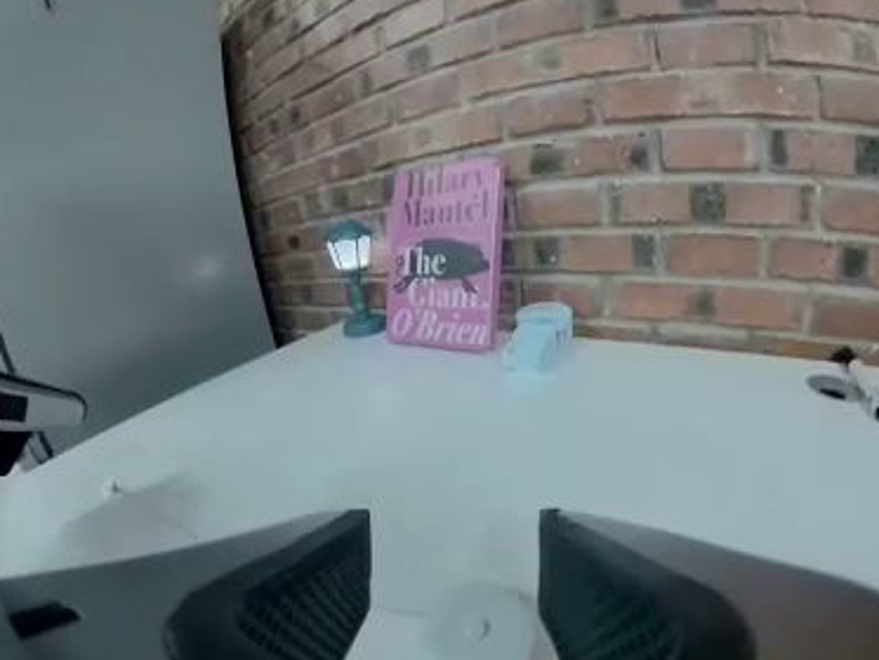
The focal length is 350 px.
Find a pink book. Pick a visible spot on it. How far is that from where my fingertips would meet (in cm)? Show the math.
Where the fingertips would meet: at (429, 508), depth ≈ 10.7 cm
Pink book: at (446, 213), depth ≈ 44.2 cm
Ahead = object depth - fingertip depth = 44.2 - 10.7 = 33.5 cm
Right of the fingertips ≈ 0.1 cm
Down from the fingertips ≈ -21.8 cm
Total distance = √(ahead² + right² + down²) = √(33.5² + 0.1² + (-21.8)²) = 40.0 cm
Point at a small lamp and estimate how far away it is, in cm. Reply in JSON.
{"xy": [345, 236], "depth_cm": 50.9}
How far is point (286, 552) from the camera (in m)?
0.063
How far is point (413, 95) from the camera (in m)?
0.452
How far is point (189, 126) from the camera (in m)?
0.519
